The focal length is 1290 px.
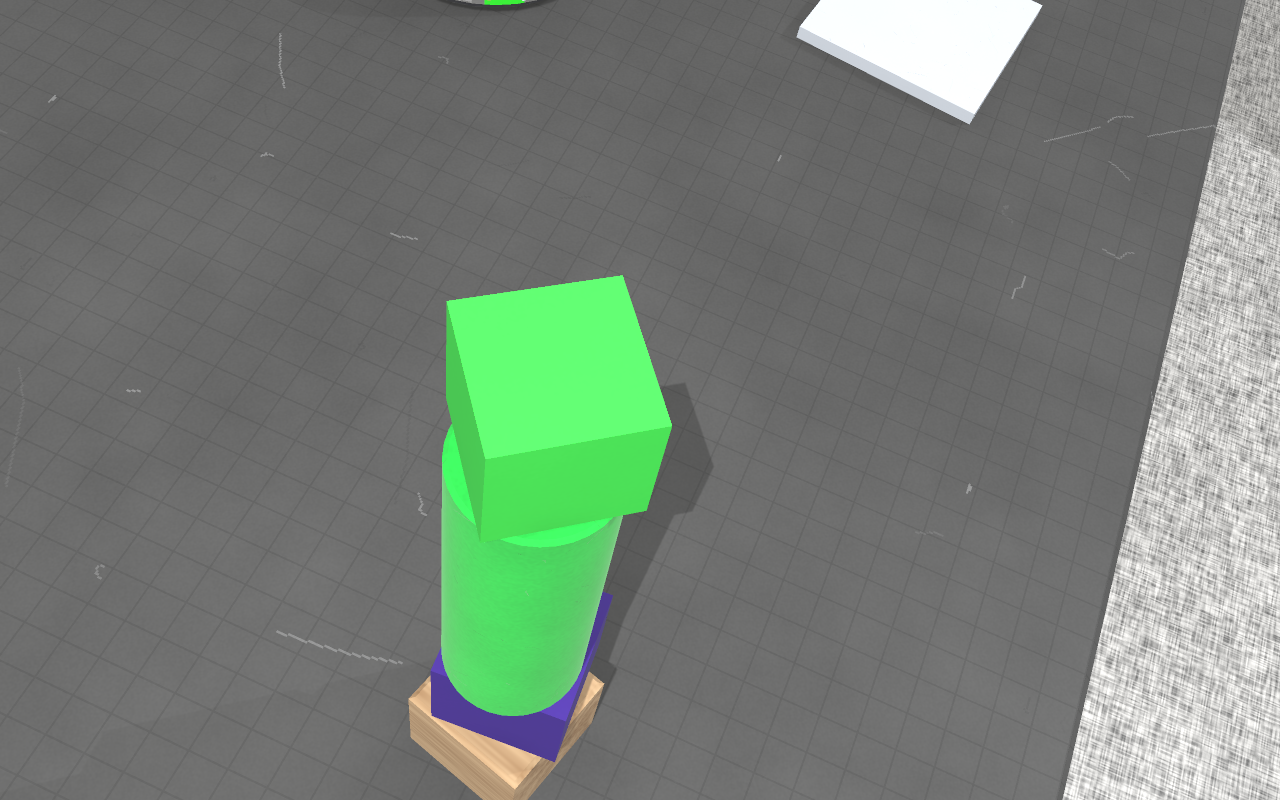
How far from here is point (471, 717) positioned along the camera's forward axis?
10.80 inches

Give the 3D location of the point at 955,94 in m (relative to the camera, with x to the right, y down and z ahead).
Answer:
(0.108, -0.105, 0.444)

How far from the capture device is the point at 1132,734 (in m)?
1.31

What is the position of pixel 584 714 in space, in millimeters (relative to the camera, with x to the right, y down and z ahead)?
(-13, 72, 297)

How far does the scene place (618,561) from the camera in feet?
1.12

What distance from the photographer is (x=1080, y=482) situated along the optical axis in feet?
1.23

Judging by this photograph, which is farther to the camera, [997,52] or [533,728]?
[997,52]

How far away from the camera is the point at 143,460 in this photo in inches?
13.34

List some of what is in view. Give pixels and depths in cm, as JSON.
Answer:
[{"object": "block", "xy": [553, 406], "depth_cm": 17.1}]

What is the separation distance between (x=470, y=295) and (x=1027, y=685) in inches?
7.44

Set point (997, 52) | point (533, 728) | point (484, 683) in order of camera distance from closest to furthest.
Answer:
point (484, 683) < point (533, 728) < point (997, 52)

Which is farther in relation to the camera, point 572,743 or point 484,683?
point 572,743

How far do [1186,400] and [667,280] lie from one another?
4.315ft

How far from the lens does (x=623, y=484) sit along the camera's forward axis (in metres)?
0.18

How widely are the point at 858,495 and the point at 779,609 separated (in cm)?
4.3

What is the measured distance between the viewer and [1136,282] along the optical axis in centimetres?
41.7

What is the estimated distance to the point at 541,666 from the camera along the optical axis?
0.764 feet

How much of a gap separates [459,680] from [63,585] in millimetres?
128
